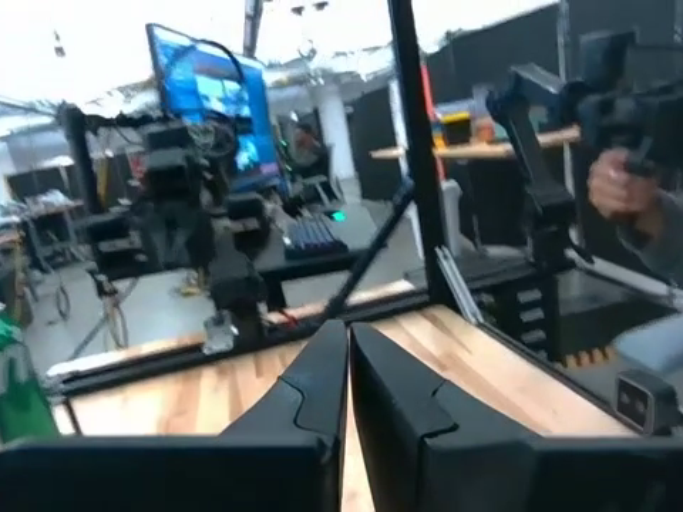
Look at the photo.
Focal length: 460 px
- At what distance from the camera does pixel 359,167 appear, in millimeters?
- 4521 mm
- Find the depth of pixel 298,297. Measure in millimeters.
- 1225 mm
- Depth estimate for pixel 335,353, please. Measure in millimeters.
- 85 mm
